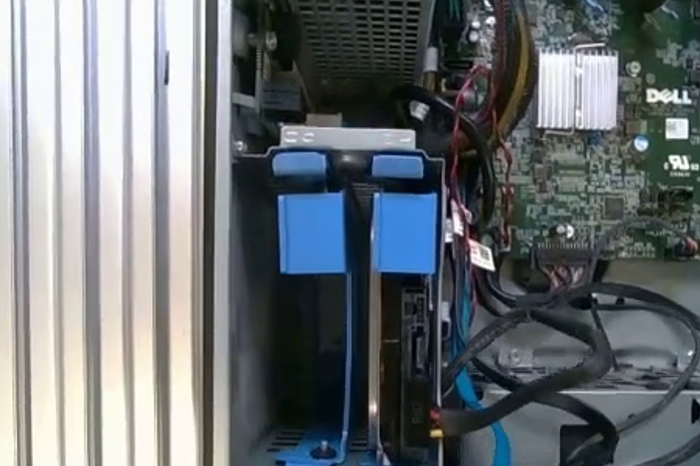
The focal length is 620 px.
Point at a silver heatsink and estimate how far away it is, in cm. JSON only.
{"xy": [577, 78], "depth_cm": 33.6}
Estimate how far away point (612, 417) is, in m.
0.268
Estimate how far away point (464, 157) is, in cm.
28.9
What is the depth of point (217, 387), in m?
0.191
